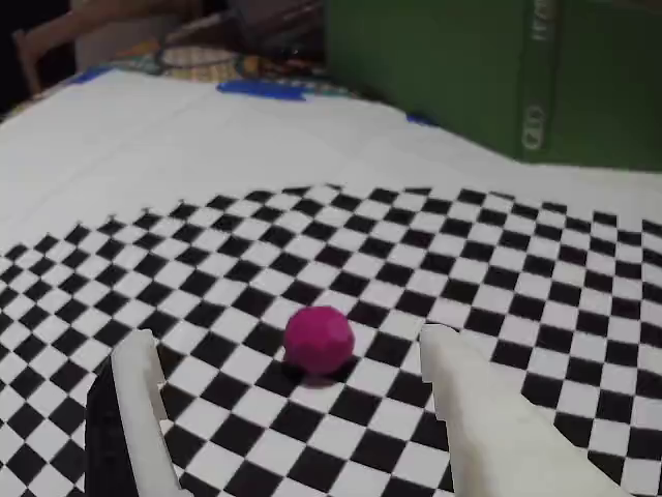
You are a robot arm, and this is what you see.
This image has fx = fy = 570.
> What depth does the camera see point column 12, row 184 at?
roughly 0.423 metres
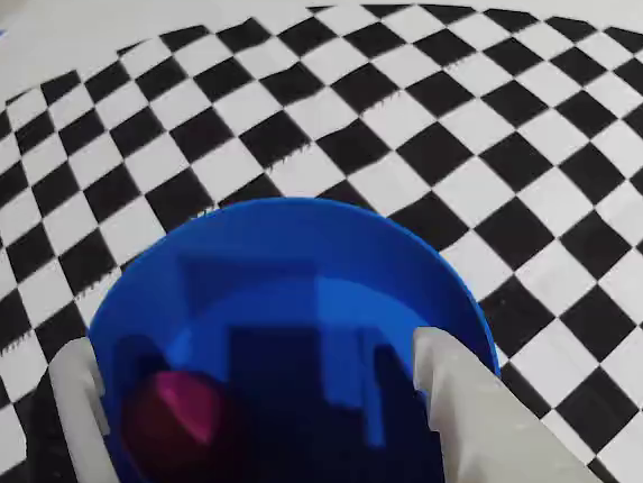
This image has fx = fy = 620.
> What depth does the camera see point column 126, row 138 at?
roughly 0.237 metres
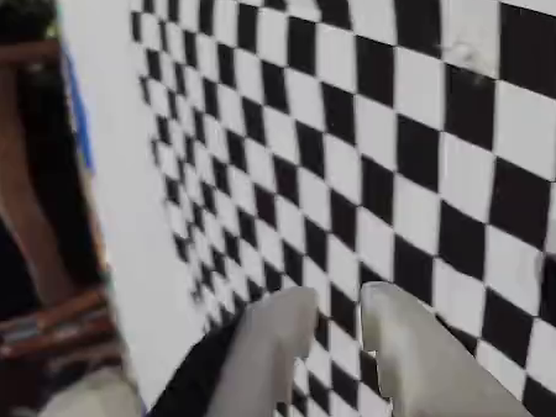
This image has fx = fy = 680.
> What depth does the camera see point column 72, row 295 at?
roughly 0.832 metres
